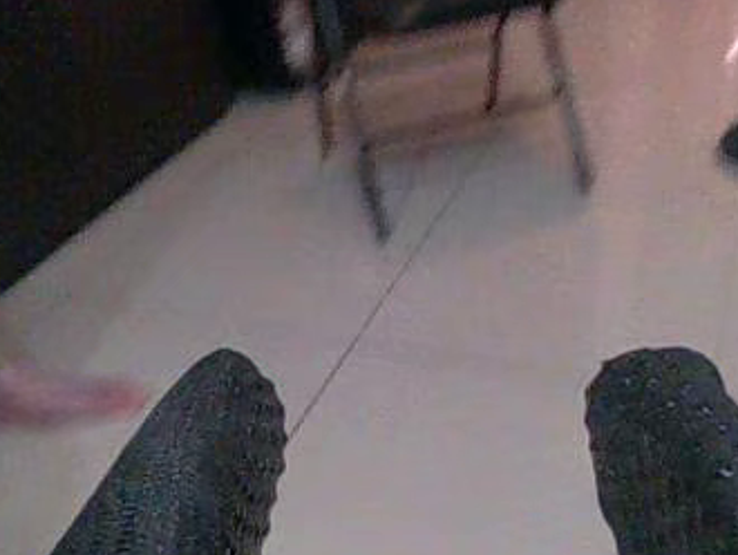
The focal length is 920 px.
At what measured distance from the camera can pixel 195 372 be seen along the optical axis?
10.2 cm

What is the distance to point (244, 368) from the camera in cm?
10.8

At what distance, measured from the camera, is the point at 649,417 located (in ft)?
0.273

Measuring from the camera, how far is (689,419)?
78 millimetres

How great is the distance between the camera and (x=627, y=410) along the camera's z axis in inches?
3.46

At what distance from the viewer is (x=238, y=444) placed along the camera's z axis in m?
0.080

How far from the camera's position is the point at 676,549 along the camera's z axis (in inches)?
2.95

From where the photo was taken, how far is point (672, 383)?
87 mm

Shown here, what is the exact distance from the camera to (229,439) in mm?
80
